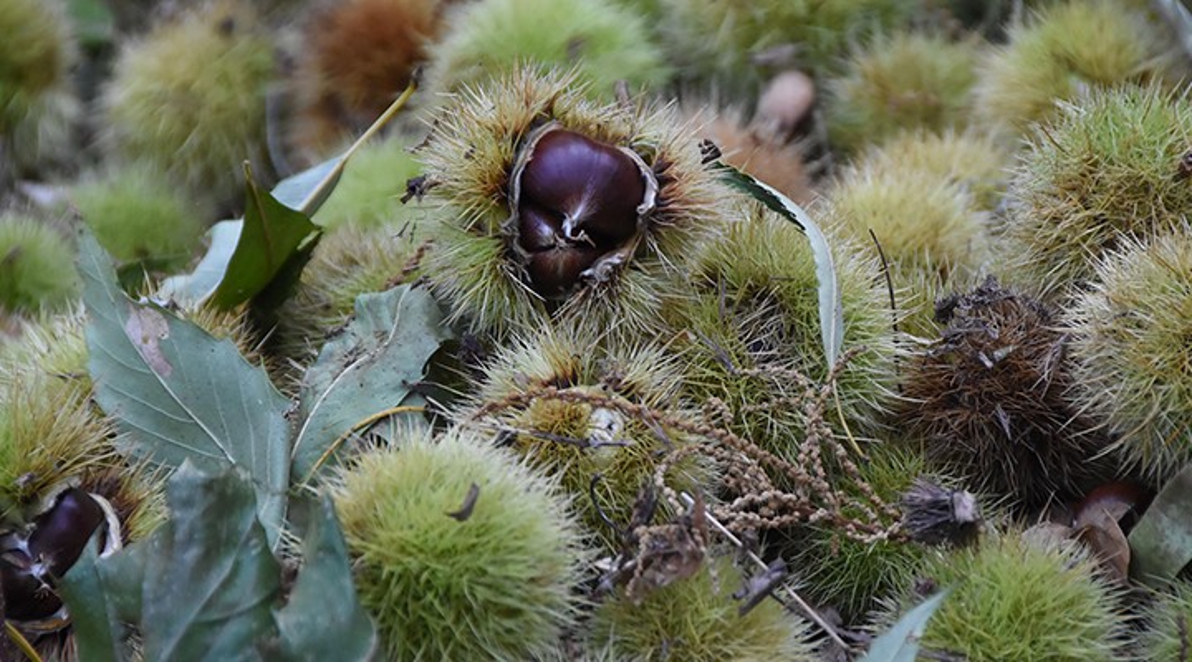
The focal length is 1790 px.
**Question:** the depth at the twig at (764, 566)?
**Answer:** 342 mm

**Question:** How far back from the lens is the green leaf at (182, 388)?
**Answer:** 368 mm

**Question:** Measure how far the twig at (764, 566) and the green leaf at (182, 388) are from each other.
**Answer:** 124 mm

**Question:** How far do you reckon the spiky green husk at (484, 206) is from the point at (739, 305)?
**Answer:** 58 mm

